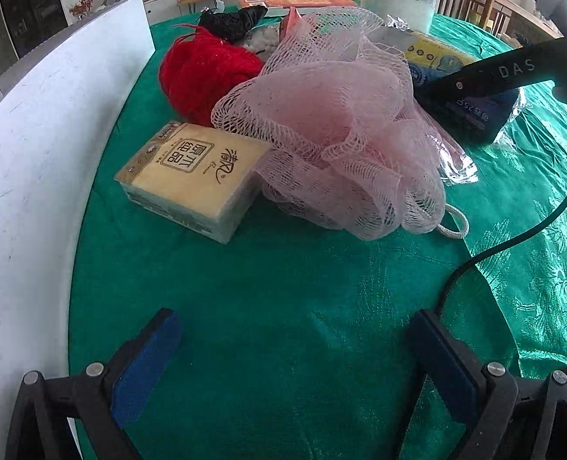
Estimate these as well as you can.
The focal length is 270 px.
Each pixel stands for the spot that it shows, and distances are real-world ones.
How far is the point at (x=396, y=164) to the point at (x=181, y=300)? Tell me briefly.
Approximately 4.1 in.

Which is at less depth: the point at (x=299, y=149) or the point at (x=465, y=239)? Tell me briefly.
Looks like the point at (x=299, y=149).

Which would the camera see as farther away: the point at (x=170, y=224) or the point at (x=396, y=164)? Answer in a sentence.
The point at (x=170, y=224) is further away.

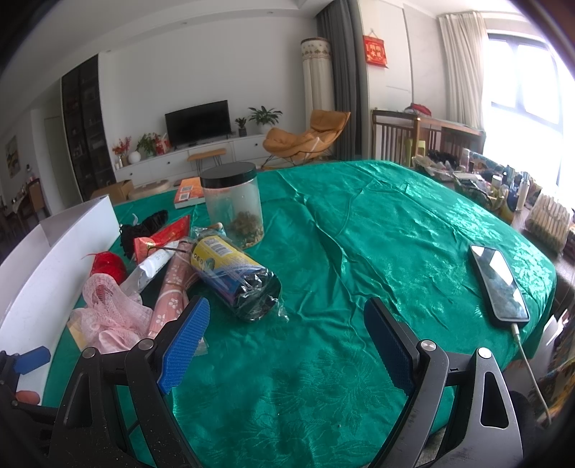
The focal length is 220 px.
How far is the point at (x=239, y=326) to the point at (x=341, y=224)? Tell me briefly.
Approximately 8.7 in.

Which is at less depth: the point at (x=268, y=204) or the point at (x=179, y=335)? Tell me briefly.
Looks like the point at (x=179, y=335).

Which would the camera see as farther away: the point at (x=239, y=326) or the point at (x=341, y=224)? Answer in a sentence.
The point at (x=341, y=224) is further away.

